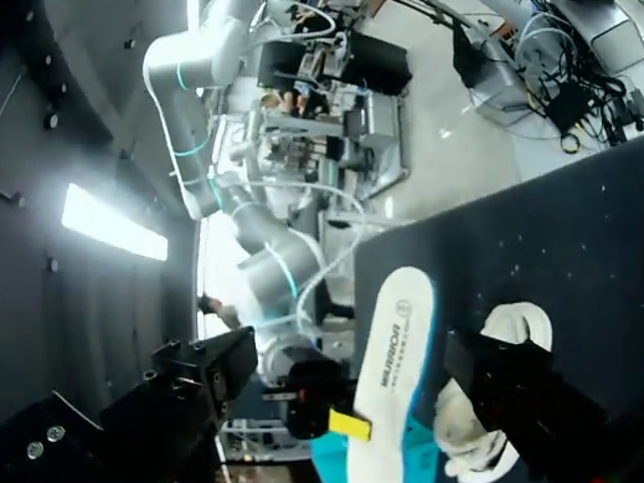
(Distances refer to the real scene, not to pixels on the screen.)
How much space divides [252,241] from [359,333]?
0.413 m

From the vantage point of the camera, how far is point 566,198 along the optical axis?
183 mm

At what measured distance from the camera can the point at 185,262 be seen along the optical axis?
5.029 metres

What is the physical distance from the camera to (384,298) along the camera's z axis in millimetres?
204

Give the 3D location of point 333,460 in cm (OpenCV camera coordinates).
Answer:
(1.2, 66.5, 59.6)

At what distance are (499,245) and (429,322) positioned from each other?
8.30 inches

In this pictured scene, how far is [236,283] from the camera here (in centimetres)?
40.7

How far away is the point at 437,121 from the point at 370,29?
8.006 feet

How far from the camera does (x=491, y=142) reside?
103.2cm

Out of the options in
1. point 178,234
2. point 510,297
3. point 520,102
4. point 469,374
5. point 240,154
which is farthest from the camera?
point 178,234

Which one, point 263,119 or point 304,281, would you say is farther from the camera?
point 263,119

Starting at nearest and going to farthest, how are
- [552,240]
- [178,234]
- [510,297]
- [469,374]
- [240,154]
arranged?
1. [469,374]
2. [552,240]
3. [510,297]
4. [240,154]
5. [178,234]

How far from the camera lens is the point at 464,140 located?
1.232m

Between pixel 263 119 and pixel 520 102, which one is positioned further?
pixel 263 119

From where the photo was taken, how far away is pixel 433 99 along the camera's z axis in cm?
150.8

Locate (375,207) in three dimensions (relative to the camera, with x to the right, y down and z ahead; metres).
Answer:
(0.483, -0.306, 2.345)

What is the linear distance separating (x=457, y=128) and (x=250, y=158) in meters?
1.207

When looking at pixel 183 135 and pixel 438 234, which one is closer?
pixel 438 234

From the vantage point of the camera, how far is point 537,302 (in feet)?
0.704

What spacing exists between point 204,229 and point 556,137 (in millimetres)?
5699

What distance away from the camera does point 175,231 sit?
4.821 meters

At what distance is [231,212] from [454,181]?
123.9 cm

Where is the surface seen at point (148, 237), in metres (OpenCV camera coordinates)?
(-1.995, -0.041, 2.525)
